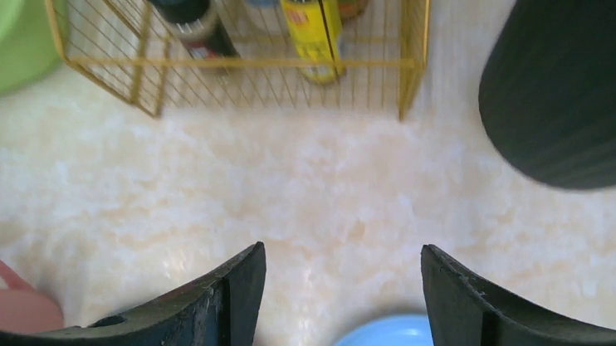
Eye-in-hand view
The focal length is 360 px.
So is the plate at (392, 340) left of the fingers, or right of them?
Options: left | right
right
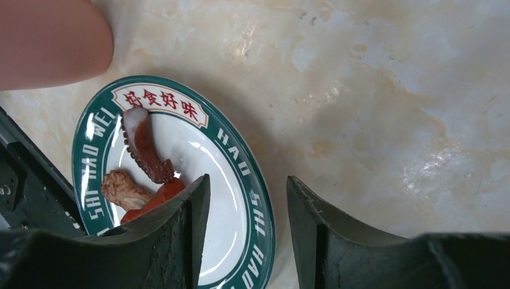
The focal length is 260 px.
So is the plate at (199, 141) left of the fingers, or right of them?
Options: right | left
left
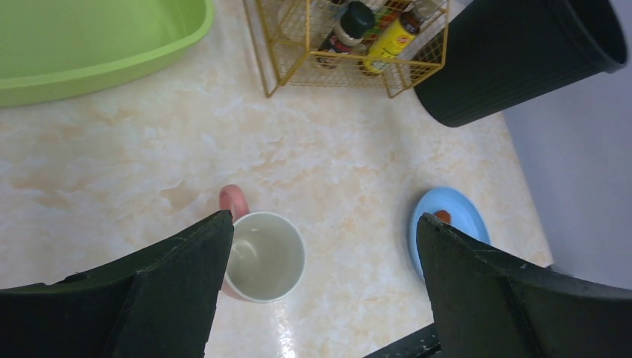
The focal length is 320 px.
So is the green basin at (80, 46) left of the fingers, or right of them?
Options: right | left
left
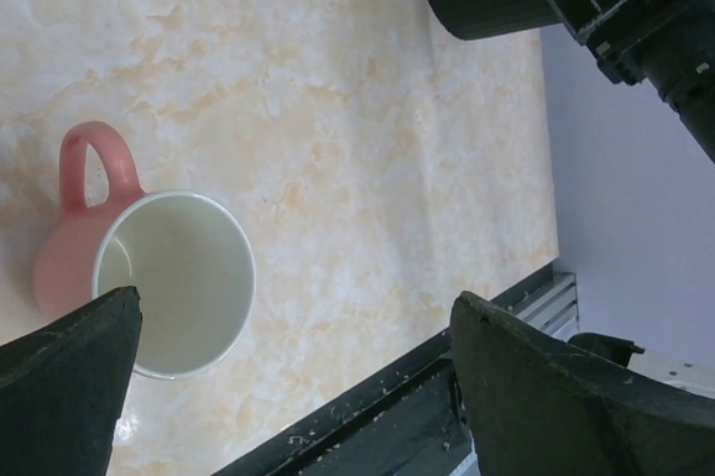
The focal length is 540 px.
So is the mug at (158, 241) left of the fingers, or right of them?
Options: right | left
left
